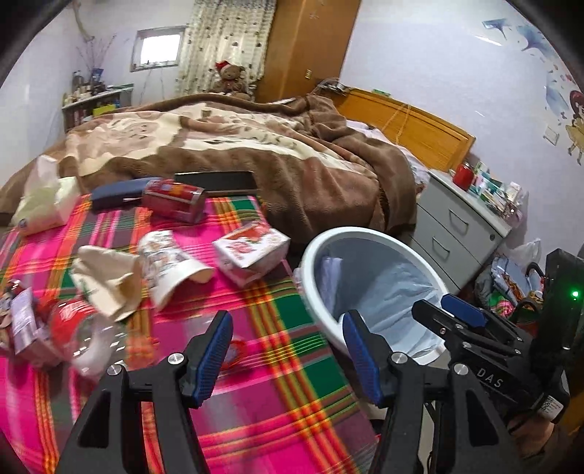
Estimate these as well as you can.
Distance (pixel (378, 268), the plaid cloth @ (285, 412)) - 30.3 centimeters
farther of the plaid cloth @ (285, 412) and pixel (480, 289) - pixel (480, 289)
3D distance between pixel (383, 106) and pixel (475, 225) - 109.5 centimeters
pixel (383, 106) observed depth - 119.3 centimeters
depth difference (pixel (475, 225) farther than pixel (378, 268)) - 21.4 centimeters
depth to pixel (367, 376) - 7.5 centimeters
